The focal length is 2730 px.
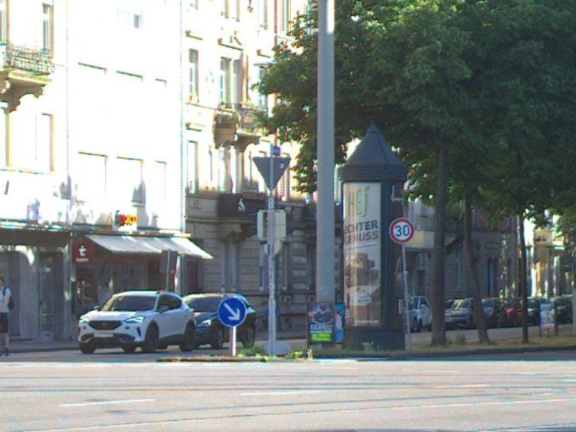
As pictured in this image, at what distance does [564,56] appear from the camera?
6911 centimetres

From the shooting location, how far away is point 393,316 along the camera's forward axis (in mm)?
64997

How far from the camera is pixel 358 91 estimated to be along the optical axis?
69.1 m

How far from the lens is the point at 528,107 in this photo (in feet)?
238

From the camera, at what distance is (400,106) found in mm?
72265

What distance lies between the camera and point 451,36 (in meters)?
67.6

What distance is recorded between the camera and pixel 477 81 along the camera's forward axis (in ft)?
225
